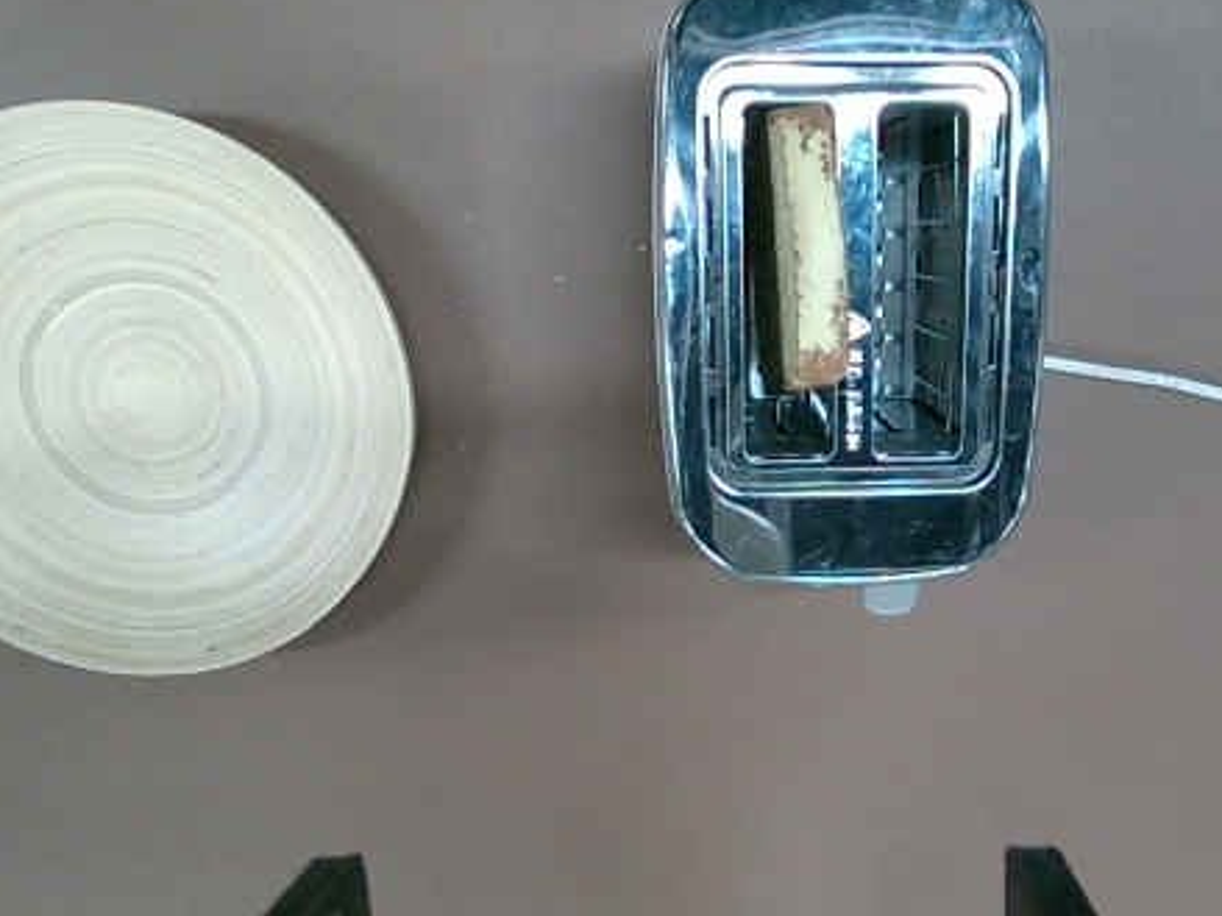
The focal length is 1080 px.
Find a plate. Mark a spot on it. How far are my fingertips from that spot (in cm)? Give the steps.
Where the fingertips would meet: at (689, 869), depth ≈ 16.4 cm
Plate: at (137, 402), depth ≈ 58.4 cm
Forward = object depth − fingertip depth = 58.4 − 16.4 = 42.0 cm
Right of the fingertips ≈ -32.9 cm
Down from the fingertips ≈ -10.1 cm
Straight-line distance = √(forward² + right² + down²) = √(42.0² + (-32.9)² + (-10.1)²) = 54.3 cm
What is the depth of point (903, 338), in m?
0.517
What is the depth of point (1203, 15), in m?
0.575
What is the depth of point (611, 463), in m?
0.614
